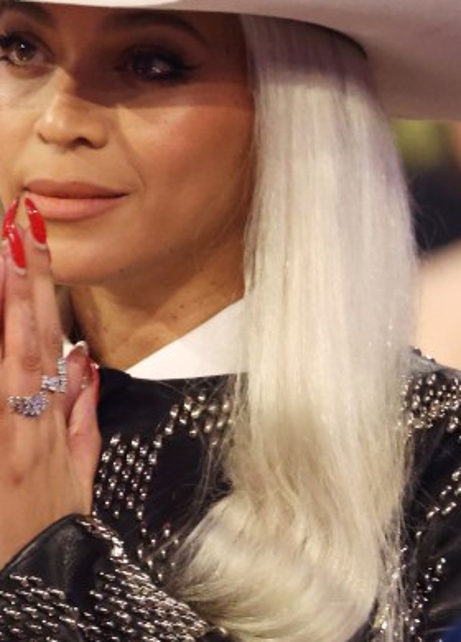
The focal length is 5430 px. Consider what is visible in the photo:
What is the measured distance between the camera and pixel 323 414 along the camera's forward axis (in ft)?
17.2

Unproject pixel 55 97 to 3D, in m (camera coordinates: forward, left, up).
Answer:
(5.35, 0.17, 0.22)

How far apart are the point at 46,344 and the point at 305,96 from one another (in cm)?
47

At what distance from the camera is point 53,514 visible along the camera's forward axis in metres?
5.06

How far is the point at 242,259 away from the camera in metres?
5.53

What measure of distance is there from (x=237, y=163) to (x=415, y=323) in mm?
291

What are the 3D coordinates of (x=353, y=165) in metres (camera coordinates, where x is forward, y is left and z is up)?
(5.48, -0.12, 0.16)

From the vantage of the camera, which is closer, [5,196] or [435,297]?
[5,196]

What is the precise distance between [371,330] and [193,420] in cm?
20

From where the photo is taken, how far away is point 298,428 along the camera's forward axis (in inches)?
207

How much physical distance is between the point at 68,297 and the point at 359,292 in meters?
0.40

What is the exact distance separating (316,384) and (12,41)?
20.5 inches

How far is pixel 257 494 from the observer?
5.25 metres

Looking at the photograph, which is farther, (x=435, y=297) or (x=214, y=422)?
(x=435, y=297)

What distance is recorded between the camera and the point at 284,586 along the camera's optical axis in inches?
200

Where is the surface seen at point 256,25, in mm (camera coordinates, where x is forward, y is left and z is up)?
(5407, -25, 294)

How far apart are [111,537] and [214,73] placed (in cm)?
61

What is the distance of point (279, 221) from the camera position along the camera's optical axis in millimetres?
5376

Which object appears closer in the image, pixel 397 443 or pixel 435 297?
pixel 397 443

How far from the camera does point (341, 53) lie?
5549 mm

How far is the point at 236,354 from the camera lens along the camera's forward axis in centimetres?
548
